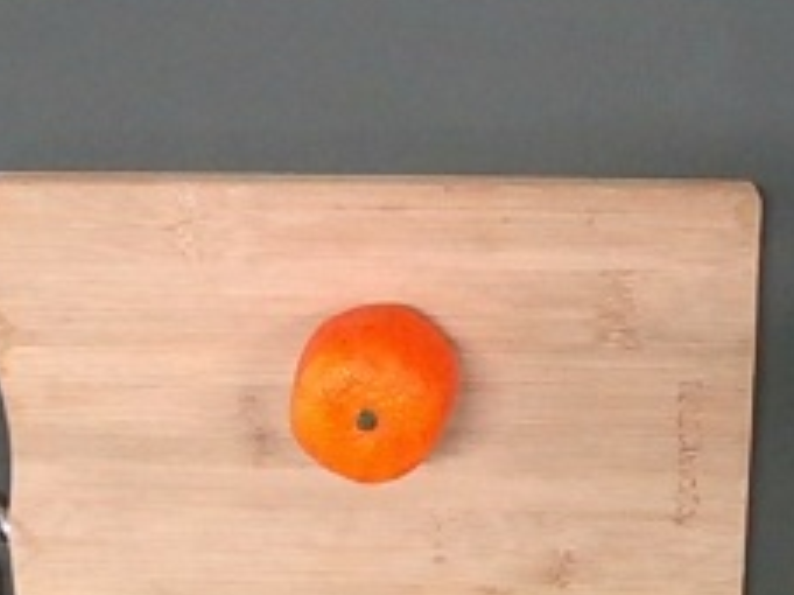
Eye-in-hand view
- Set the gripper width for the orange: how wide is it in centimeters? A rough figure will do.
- 6 cm
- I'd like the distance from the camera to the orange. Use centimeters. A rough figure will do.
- 53 cm
